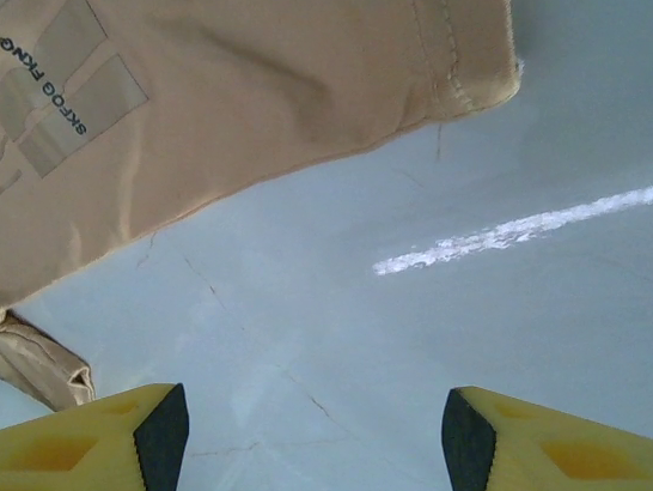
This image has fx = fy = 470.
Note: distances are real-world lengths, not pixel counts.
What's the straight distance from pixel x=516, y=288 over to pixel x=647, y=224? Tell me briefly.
Approximately 3.7 cm.
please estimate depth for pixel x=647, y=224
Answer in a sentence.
The camera is 11.2 cm from pixel x=647, y=224.
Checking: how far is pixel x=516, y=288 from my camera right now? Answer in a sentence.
It's 13.8 cm away.
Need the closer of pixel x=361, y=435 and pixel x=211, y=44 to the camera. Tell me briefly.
Pixel x=211, y=44, it seems.
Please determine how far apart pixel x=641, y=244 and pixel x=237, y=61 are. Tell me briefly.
roughly 11.6 cm
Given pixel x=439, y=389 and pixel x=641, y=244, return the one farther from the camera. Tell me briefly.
Pixel x=439, y=389, I'd say.
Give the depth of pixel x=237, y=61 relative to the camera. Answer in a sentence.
That's 13.2 cm.
